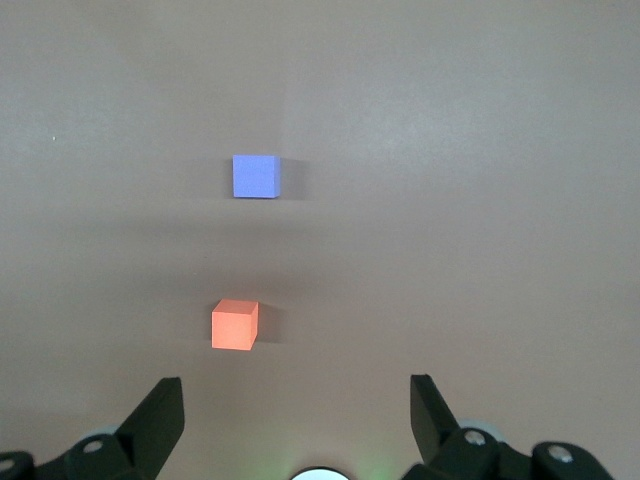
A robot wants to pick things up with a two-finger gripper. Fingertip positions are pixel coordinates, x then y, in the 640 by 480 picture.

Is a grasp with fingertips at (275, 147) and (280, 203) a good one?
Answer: Yes

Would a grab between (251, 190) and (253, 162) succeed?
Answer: No

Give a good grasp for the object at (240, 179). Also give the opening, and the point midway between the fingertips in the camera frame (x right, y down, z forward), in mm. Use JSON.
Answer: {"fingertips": [[249, 199], [255, 152]], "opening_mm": 71, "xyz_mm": [-106, -99, 585]}

